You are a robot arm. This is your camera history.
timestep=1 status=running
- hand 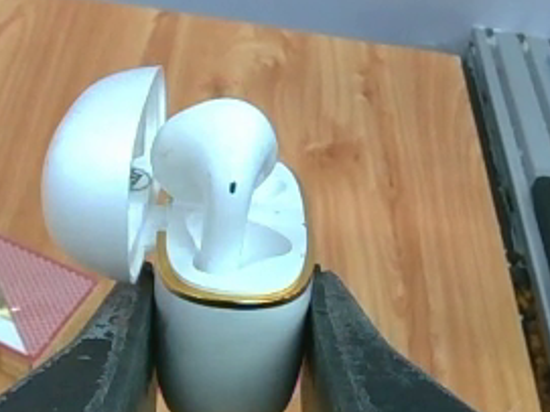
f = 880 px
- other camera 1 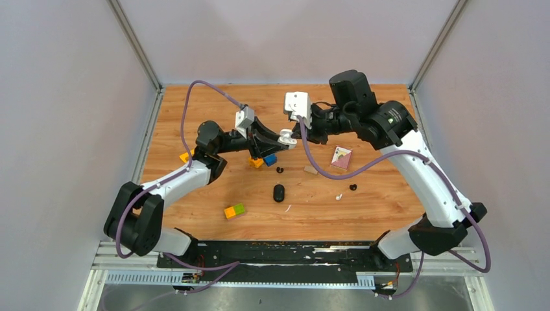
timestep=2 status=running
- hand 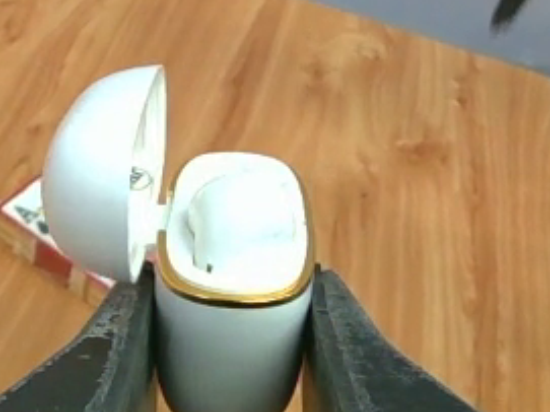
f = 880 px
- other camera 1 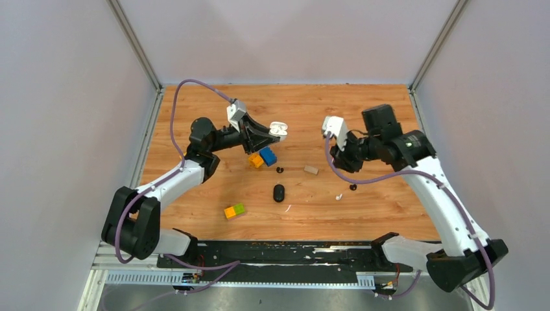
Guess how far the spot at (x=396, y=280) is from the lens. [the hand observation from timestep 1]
21.7in.
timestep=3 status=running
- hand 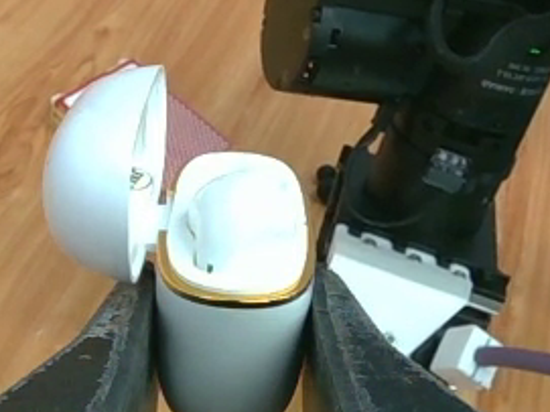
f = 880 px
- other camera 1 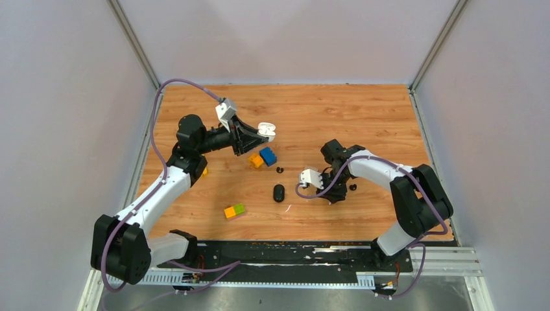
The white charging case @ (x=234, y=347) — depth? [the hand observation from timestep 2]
4.6in.
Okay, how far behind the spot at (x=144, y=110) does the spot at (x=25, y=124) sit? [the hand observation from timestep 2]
17.2in.
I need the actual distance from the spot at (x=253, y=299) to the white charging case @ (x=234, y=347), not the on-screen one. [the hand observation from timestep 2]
0.3in.
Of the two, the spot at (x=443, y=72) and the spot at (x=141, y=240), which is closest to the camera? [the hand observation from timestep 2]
The spot at (x=141, y=240).
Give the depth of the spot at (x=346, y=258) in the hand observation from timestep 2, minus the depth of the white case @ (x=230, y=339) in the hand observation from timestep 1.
17.0in.
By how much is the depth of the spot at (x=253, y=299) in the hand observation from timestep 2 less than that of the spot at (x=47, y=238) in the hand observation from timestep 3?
14.2in.
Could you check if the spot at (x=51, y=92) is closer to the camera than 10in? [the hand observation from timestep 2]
No.
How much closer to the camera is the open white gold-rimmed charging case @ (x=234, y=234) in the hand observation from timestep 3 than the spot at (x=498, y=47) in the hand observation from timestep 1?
26.2in.
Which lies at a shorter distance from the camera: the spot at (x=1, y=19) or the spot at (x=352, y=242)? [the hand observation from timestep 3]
The spot at (x=352, y=242).
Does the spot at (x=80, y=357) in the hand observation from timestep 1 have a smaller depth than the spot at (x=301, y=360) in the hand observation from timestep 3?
Yes.
